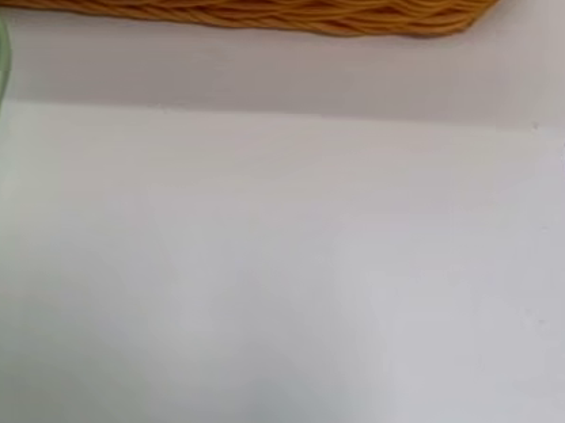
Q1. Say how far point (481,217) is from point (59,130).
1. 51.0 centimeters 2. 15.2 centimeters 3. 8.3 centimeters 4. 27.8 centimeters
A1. 2

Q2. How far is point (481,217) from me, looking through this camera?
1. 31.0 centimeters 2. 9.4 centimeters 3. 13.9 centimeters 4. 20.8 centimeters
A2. 1

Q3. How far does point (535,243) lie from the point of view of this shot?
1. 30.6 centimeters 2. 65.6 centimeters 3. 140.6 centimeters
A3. 1

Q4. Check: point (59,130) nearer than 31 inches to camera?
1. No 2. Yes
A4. 2

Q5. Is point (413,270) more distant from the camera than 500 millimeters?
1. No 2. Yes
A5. 1

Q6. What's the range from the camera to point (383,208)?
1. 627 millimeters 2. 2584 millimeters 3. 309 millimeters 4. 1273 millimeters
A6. 3

